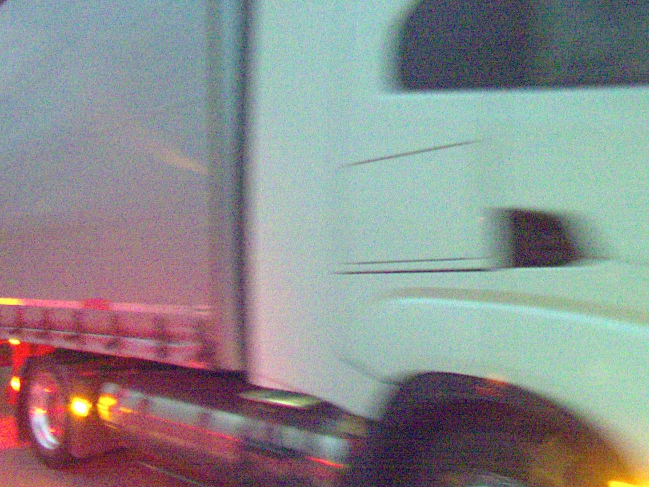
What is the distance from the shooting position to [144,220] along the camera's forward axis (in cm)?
349

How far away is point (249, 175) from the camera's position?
2.95m

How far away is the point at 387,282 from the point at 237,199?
40.1 inches

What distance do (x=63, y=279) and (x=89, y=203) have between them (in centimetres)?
77

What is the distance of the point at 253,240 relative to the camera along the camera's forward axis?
2.91 meters

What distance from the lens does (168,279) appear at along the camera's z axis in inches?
132

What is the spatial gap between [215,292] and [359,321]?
99 centimetres

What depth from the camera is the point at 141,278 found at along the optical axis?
3564 millimetres

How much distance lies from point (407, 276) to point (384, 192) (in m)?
0.35

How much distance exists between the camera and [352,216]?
2.51 m

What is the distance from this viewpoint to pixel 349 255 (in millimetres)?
2512

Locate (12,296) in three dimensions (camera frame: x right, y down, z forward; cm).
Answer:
(-250, 41, 454)

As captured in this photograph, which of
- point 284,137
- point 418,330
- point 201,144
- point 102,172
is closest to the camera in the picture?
point 418,330

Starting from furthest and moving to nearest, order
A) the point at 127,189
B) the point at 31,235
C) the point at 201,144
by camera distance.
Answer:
the point at 31,235
the point at 127,189
the point at 201,144

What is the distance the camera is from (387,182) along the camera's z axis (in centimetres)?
240

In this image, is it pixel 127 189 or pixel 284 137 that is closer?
pixel 284 137

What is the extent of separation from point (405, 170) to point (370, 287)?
50 centimetres

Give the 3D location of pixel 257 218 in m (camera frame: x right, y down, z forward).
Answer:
(-0.34, -0.12, 2.89)

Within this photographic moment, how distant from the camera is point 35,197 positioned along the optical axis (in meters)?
4.46

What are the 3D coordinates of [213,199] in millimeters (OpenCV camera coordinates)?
(-601, -229, 3104)

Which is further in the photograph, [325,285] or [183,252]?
[183,252]

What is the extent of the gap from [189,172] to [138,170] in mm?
525

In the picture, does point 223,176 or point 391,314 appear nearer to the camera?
point 391,314
